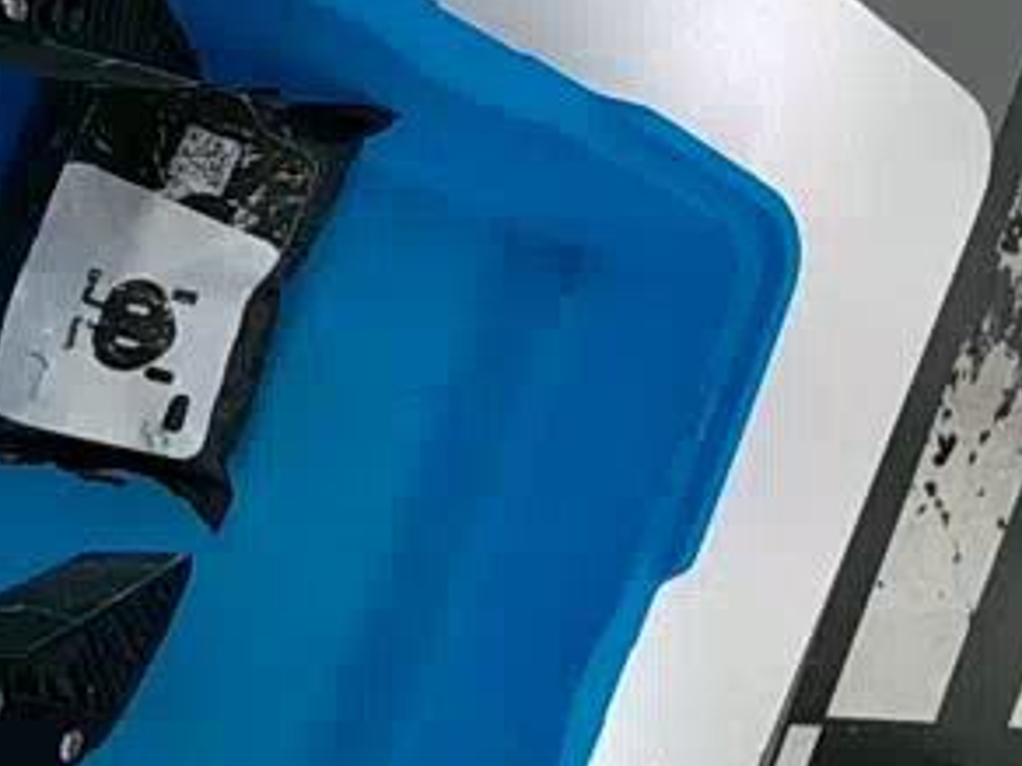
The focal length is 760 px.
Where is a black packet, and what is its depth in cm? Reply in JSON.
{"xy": [148, 232], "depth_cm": 18.4}
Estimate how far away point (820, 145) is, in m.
0.317
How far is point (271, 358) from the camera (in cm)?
24.3
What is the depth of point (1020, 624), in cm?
188.3
